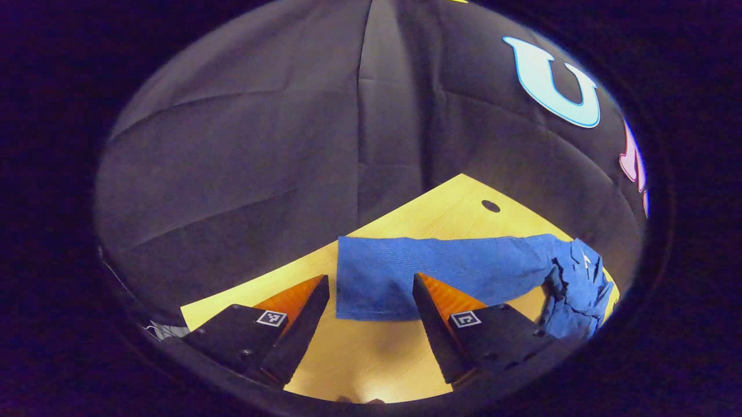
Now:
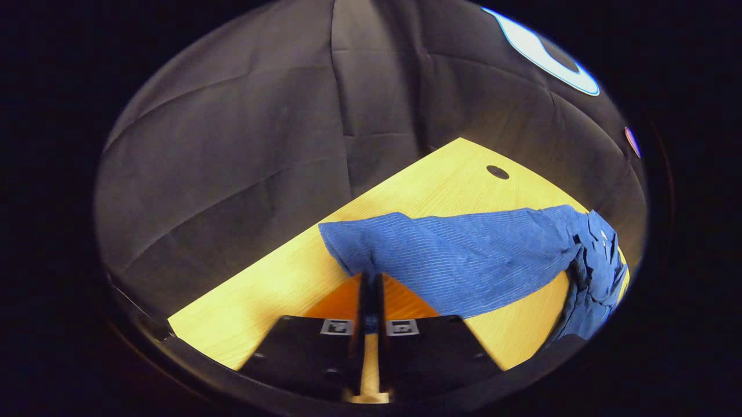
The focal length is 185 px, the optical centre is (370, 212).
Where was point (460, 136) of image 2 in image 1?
[462, 173]
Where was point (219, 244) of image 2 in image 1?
[226, 248]
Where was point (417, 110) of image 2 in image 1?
[425, 145]
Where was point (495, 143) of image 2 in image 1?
[492, 180]
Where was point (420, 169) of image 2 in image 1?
[425, 201]
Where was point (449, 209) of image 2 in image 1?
[447, 236]
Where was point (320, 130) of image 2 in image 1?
[338, 155]
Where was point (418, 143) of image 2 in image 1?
[424, 176]
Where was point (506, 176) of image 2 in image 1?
[498, 209]
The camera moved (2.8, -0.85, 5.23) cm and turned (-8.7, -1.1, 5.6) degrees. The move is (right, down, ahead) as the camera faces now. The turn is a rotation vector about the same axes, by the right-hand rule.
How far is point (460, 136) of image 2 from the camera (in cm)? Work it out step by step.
In image 1: (462, 173)
Lens distortion: too large to triangulate
Depth by eye ≈ 43.3 cm
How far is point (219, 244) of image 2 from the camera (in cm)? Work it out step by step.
In image 1: (226, 248)
Lens distortion: too large to triangulate
Depth by eye ≈ 43.7 cm
